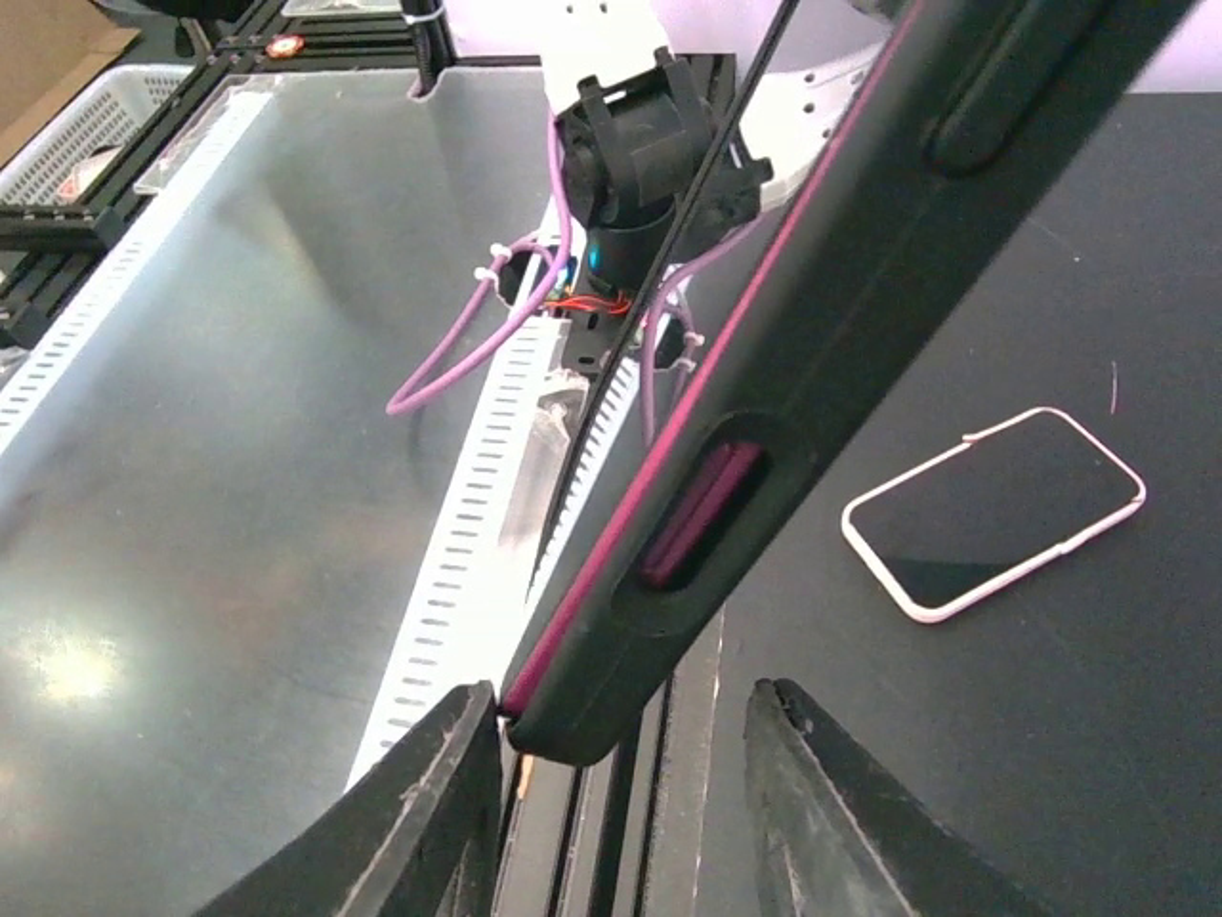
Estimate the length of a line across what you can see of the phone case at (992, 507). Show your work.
Physical size ≈ 8.2 cm
Edge pixels: (957, 445), (1030, 573)
Size in pixels = √((1030 − 957)² + (573 − 445)²) = 147 px
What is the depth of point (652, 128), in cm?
41.4
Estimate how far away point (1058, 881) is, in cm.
30.8
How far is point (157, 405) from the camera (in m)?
0.525
